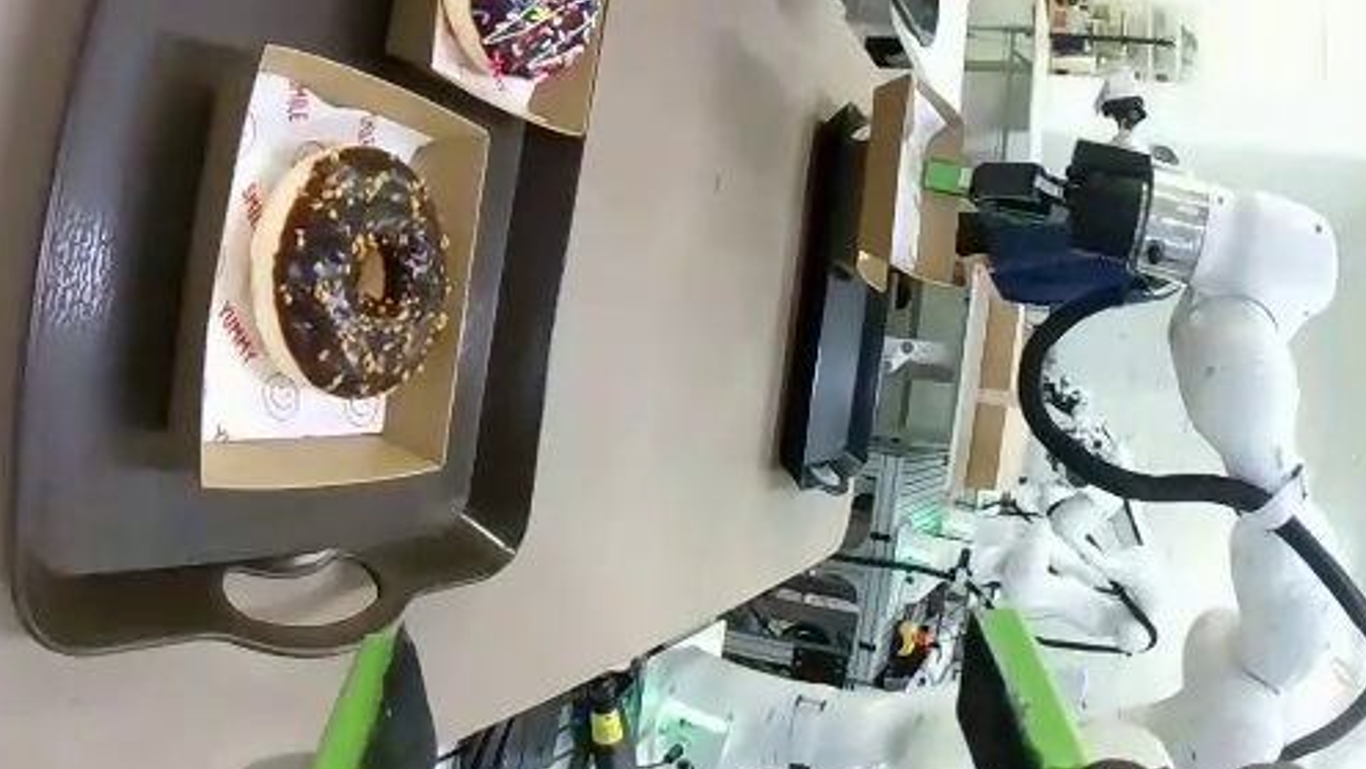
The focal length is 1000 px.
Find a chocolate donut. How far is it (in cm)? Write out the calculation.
Pixel: (345, 243)
Edges: (348, 147), (348, 395)
Span in the image = 395 - 147 = 248 px
True span ≈ 9.0 cm
Depth = focal length · true span / span in the image = 1000 · 9.0 / 248 = 36.3 cm
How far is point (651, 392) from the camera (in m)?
0.697
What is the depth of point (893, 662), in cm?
283.7
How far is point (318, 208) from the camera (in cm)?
32.5
